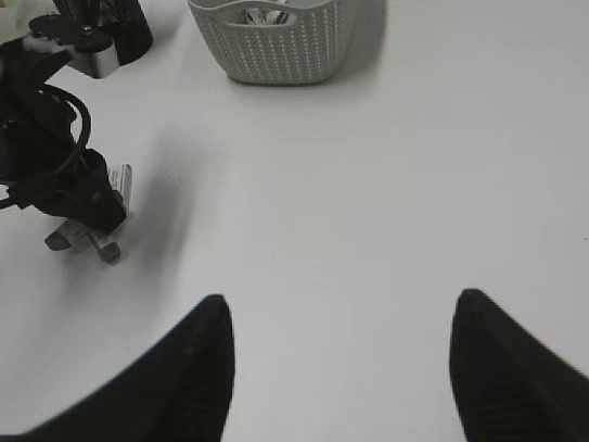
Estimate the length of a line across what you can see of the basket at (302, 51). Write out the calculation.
True span ≈ 13.8 cm
Edges: (202, 33), (350, 33)
Span in the image = 350 - 202 = 148 px
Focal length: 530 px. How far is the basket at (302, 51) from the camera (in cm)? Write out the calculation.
Depth = focal length × true span / span in the image = 530 × 13.8 / 148 = 49.4 cm
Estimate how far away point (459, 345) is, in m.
0.113
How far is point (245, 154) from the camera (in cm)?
47.5
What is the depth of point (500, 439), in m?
0.092
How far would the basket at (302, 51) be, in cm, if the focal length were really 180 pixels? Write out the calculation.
Depth = focal length × true span / span in the image = 180 × 13.8 / 148 = 16.8 cm
